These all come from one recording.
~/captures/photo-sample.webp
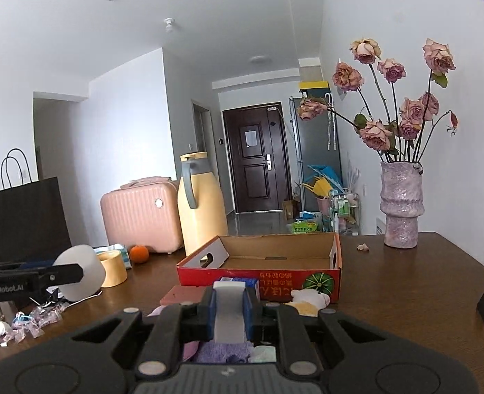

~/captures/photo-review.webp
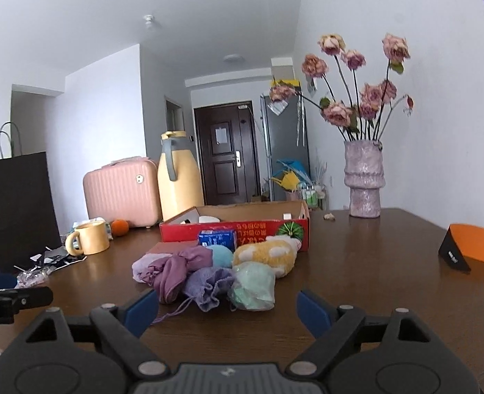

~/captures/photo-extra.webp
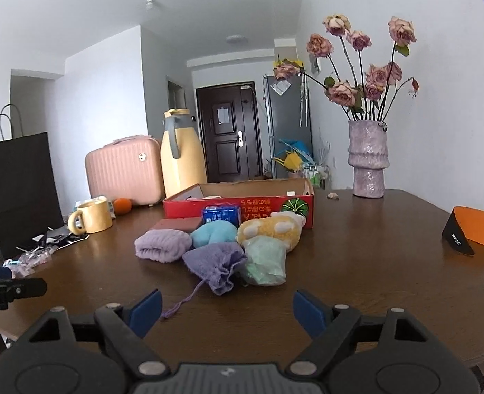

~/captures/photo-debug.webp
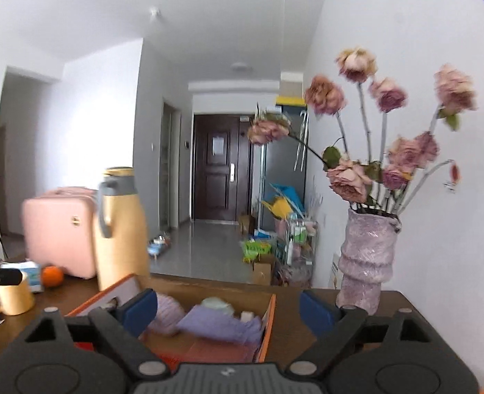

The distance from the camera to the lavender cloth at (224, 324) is 37 cm.
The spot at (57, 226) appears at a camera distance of 57 cm.
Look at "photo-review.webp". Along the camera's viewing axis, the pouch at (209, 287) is 29 cm out.
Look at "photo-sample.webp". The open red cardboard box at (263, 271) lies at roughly 44 cm from the camera.
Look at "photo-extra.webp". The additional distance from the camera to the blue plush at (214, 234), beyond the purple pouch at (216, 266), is 13 cm.
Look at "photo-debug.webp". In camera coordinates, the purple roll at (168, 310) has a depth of 41 cm.
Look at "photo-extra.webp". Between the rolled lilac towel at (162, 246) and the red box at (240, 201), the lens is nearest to the rolled lilac towel.
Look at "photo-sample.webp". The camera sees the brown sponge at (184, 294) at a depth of 45 cm.
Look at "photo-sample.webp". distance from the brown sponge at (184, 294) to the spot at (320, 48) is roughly 360 cm
